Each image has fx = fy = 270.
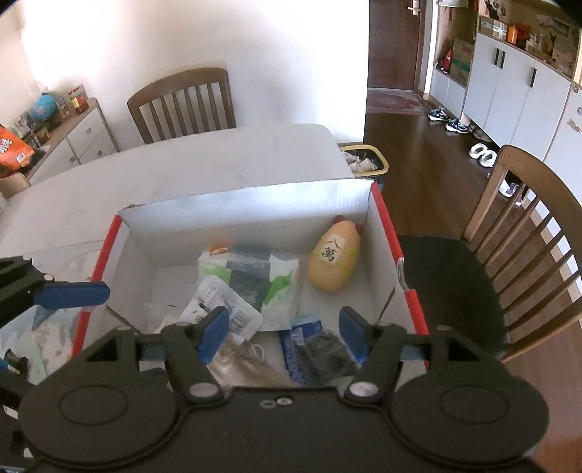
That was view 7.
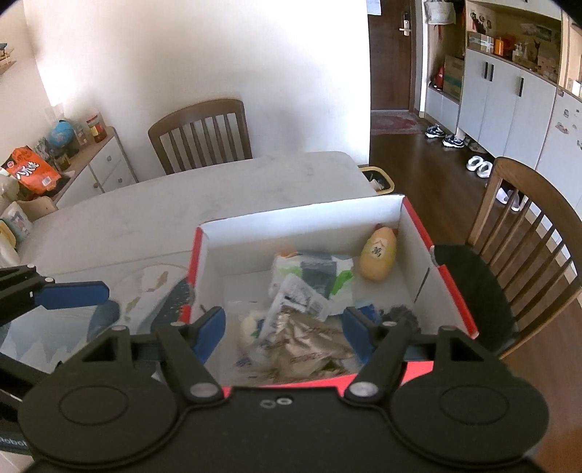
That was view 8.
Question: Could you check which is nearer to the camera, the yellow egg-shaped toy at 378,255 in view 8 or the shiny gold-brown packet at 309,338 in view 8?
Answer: The shiny gold-brown packet.

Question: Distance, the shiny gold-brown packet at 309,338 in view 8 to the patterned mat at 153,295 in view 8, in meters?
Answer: Straight line: 0.287m.

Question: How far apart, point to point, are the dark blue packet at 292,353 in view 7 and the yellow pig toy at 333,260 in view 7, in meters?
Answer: About 0.099m apart.

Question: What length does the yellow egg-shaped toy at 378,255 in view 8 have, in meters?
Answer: 0.078m or so.

